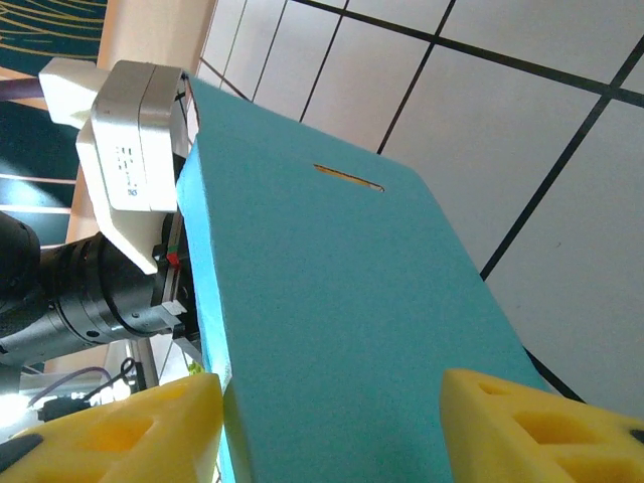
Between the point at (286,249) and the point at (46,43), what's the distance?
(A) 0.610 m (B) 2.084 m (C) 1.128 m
(A)
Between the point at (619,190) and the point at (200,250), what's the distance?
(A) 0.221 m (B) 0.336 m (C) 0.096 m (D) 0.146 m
(D)
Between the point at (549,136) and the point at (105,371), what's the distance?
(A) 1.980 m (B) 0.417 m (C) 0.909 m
(C)
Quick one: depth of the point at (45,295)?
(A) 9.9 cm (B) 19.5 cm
(B)
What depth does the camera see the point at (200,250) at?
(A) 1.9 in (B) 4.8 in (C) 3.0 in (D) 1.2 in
(B)
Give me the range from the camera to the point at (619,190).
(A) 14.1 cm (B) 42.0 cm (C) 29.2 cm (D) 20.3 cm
(A)
